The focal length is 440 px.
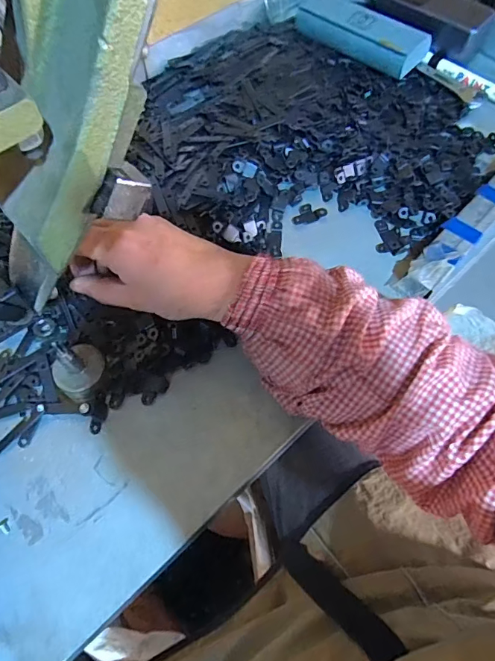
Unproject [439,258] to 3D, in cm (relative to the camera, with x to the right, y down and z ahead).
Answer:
(16.7, -6.3, 37.8)

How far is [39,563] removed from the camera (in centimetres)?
30.2

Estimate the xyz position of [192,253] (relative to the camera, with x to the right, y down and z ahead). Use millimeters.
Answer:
(-37, -53, 299)

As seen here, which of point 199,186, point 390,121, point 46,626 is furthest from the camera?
point 390,121

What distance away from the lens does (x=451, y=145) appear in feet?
1.497

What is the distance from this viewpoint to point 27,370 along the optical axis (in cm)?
35.8

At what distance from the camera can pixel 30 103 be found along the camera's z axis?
0.149 m

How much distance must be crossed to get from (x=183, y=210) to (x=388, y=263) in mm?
196

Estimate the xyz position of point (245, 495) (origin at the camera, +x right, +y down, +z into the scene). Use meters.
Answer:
(-0.002, 0.225, 0.599)

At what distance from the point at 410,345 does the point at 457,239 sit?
0.147 meters

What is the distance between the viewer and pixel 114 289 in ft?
1.039

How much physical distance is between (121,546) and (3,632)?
0.277 ft

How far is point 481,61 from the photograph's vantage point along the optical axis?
0.527m

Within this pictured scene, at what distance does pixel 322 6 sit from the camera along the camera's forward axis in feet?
1.693

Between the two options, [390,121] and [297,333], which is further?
[390,121]

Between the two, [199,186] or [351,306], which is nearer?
[351,306]

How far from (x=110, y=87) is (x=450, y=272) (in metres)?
0.316

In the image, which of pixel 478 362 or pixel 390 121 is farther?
pixel 390 121

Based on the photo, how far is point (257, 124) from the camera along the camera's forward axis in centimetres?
45.4

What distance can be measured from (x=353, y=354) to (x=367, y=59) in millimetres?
406

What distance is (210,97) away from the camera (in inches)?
19.19

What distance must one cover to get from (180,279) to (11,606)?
0.790 ft

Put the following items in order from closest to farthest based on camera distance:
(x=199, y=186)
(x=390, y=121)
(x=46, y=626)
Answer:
(x=46, y=626)
(x=199, y=186)
(x=390, y=121)
